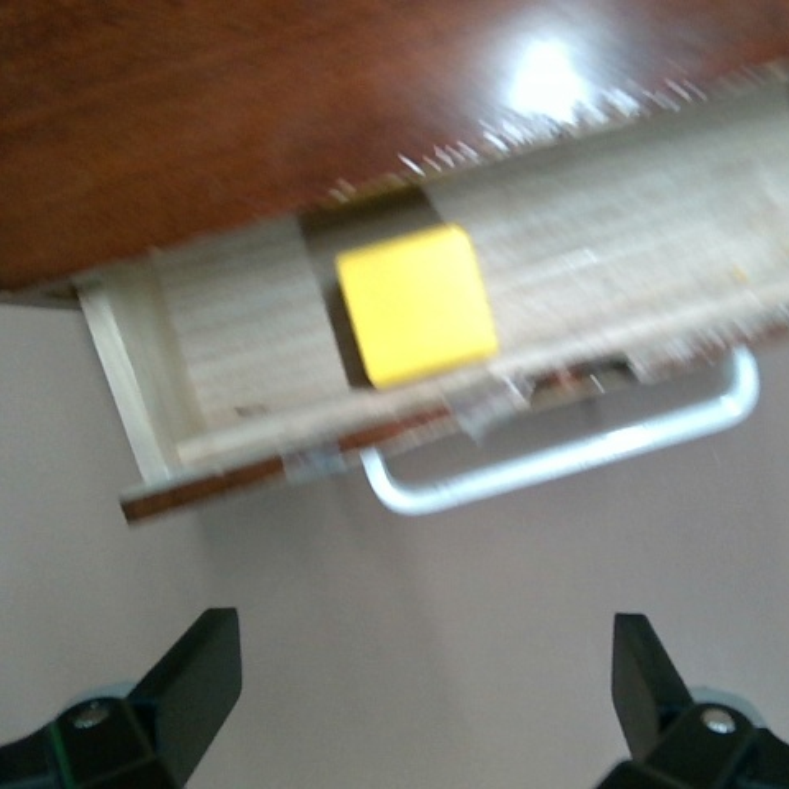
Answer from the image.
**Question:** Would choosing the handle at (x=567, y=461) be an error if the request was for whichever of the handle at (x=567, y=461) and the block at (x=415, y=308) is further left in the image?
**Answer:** yes

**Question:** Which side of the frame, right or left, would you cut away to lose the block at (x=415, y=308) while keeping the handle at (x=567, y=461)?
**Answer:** left

